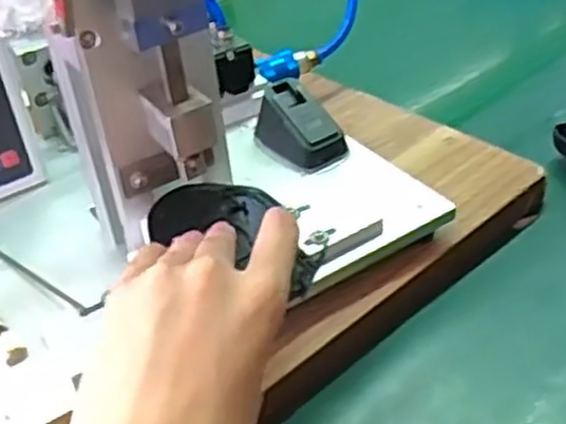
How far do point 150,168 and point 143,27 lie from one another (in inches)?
3.64

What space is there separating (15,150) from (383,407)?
0.975ft

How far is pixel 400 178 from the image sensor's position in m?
0.533

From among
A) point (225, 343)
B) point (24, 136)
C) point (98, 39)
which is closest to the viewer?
point (225, 343)

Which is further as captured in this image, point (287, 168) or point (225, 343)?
point (287, 168)

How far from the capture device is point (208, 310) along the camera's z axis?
12.63 inches

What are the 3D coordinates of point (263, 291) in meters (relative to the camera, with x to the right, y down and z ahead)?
(-0.008, 0.033, 0.331)

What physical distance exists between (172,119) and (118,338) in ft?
0.401

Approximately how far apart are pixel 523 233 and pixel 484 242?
44 mm

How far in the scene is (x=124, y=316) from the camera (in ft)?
1.070

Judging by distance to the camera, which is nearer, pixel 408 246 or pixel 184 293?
pixel 184 293

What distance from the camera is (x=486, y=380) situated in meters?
0.454

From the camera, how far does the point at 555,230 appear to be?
555 millimetres

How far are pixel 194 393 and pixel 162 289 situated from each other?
4.5 cm

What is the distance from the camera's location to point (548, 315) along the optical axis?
1.618 feet

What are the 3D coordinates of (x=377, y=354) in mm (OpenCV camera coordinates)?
(55, 83, 467)

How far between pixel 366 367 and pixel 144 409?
0.192 meters

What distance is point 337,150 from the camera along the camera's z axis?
0.553 metres

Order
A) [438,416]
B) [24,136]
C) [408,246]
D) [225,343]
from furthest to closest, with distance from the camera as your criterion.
[24,136], [408,246], [438,416], [225,343]

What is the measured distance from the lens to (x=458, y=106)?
2.451 feet

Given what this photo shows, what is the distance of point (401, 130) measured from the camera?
0.628 meters

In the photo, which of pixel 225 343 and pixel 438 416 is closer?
pixel 225 343

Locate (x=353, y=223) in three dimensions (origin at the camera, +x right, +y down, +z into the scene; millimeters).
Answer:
(42, 7, 486)
